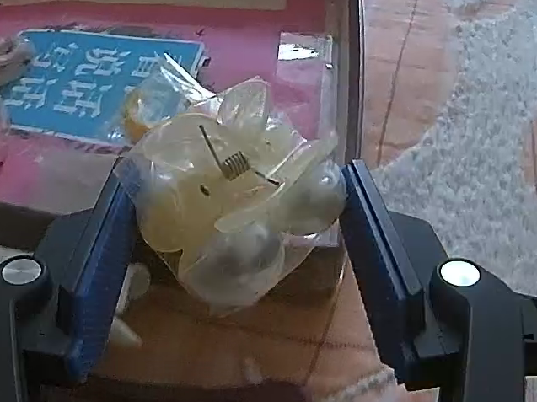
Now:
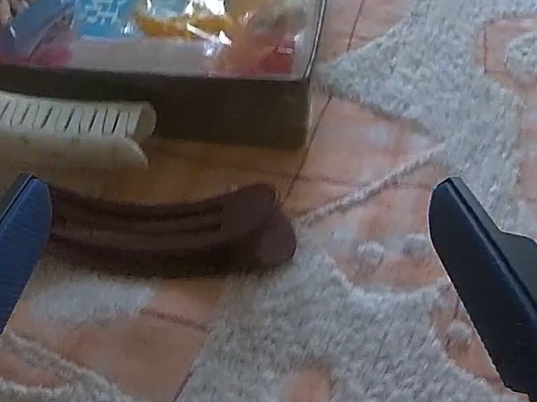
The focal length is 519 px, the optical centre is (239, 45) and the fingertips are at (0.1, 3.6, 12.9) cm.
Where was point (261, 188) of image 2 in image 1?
[286, 390]
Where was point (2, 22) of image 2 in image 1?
out of view
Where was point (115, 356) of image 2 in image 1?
out of view
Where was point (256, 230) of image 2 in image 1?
out of view
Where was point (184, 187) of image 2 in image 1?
[189, 358]
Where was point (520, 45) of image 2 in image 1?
out of view
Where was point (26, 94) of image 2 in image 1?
out of view
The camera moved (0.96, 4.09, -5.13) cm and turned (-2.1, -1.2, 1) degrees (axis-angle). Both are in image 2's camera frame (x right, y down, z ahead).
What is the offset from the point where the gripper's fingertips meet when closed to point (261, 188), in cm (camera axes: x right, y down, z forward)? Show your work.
Same point in image 1: (286, 390)
Lens distortion: too large to triangulate
Estimated depth ≈ 17.4 cm
Right of the camera = (x − centre x) × depth ÷ focal length = (261 − 239) × 17.4 ÷ 519 = 0.7 cm
Down from the camera = (y − centre y) × depth ÷ focal length = (188 − 45) × 17.4 ÷ 519 = 4.8 cm
From the fingertips = (right, down, depth) − fingertips = (0.7, 4.8, 17.4) − (0.1, 3.6, 12.9) = (0.6, 1.2, 4.5) cm
Is that point where the fingertips would close? no
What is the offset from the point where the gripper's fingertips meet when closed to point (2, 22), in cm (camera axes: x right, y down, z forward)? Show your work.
Same point in image 1: out of view, so can't triangulate
Estimated depth ≈ 27.6 cm
Right of the camera ≈ -13.6 cm
Down from the camera ≈ -1.3 cm
From the fingertips = (right, down, depth) − fingertips = (-13.6, -1.3, 27.6) − (0.1, 3.6, 12.9) = (-13.7, -4.9, 14.7) cm
Is that point where the fingertips would close? no
